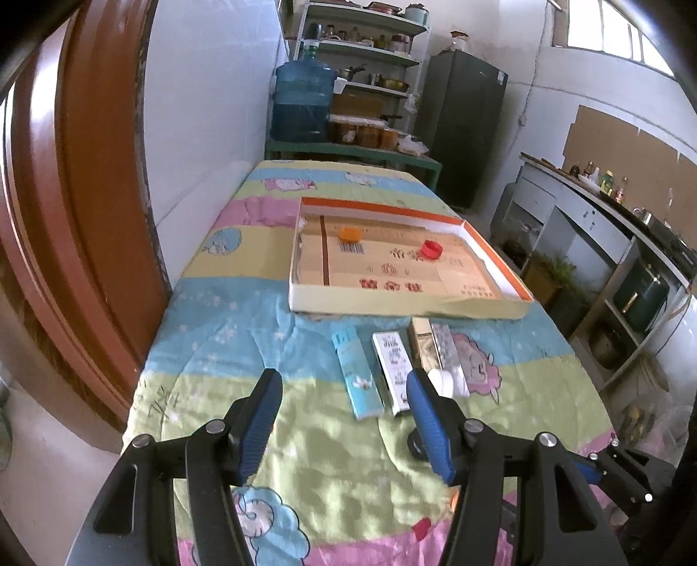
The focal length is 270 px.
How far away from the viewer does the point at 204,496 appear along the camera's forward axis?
0.147 feet

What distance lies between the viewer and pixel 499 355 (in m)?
0.249

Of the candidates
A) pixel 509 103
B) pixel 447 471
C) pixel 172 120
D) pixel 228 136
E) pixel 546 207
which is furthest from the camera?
pixel 509 103

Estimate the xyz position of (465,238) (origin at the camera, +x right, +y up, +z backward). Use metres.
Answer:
(0.217, 0.118, -0.441)

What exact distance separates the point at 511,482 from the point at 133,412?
301 millimetres

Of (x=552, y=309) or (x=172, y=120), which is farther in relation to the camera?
(x=552, y=309)

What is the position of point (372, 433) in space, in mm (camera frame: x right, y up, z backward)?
(19, -93, -175)

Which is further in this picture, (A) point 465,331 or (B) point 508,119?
(B) point 508,119

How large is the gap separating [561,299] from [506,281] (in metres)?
1.129

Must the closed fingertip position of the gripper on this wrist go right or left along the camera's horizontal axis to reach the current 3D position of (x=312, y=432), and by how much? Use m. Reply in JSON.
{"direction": "left", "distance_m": 0.022}

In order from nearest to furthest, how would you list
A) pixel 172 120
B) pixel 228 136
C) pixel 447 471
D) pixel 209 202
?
pixel 447 471 < pixel 172 120 < pixel 209 202 < pixel 228 136

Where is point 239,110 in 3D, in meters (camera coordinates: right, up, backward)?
(-0.219, 0.400, -0.415)

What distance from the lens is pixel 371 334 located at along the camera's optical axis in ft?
0.804

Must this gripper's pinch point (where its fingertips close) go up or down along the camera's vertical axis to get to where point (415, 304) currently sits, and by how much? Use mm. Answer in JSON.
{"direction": "up", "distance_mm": 35}

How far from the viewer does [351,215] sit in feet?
1.385

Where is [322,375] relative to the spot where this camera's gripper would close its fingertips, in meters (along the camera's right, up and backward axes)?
(-0.018, -0.021, -0.075)

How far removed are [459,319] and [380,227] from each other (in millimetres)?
208

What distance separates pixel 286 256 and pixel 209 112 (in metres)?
0.244

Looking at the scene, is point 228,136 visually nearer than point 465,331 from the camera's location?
No

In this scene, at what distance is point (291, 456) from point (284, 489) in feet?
0.077

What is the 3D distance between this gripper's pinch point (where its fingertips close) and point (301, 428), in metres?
0.071

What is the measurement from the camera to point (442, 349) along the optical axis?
0.727 feet

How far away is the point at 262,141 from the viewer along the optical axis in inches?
31.80

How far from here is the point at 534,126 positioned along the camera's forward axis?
1403mm

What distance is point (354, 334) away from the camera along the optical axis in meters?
0.234

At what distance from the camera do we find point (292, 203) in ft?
1.477

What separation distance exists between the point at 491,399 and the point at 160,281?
33.2 cm
